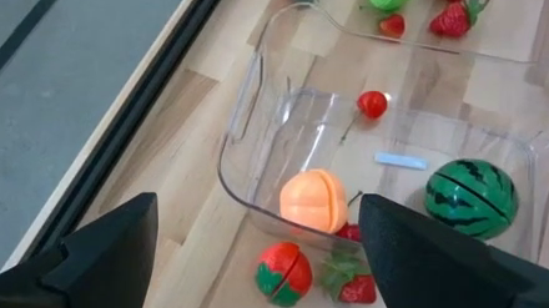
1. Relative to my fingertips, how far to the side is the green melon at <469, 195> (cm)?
Right by 16.7 cm.
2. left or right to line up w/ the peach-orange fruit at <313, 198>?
Right.
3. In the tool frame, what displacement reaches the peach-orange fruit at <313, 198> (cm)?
Right by 5.8 cm, down by 9.2 cm, forward by 17.9 cm.
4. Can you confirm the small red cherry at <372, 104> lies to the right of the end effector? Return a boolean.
True
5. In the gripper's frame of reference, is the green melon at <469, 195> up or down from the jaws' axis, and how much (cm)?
Down by 8.0 cm.
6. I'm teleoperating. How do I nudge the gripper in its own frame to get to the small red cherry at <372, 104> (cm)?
Right by 12.5 cm, down by 3.9 cm, forward by 26.1 cm.
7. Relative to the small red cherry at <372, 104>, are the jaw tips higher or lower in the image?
Lower.
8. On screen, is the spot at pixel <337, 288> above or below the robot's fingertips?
Below.
